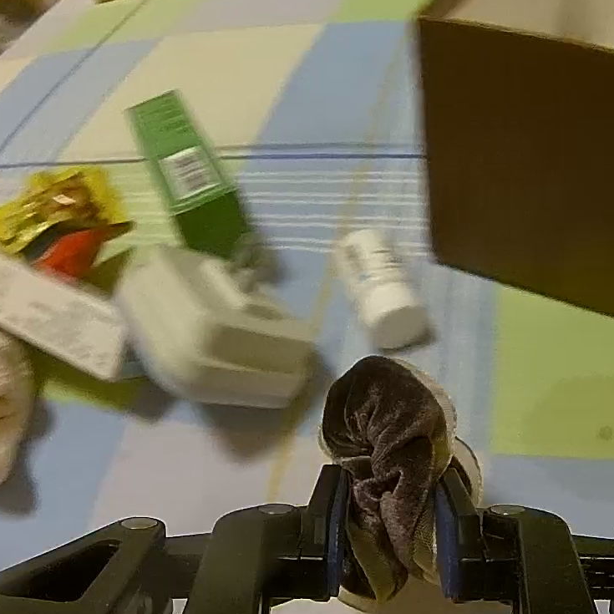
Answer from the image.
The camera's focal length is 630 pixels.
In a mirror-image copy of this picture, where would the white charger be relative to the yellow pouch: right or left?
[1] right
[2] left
2
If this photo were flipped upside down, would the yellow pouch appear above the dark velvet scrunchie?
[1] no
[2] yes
1
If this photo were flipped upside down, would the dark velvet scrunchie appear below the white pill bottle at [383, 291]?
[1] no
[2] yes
1
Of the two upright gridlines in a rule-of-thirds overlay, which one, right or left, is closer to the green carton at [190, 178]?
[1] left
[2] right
1
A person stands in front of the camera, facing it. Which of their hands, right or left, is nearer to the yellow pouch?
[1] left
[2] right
2
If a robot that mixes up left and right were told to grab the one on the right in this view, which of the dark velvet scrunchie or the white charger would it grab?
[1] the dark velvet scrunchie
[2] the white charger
2
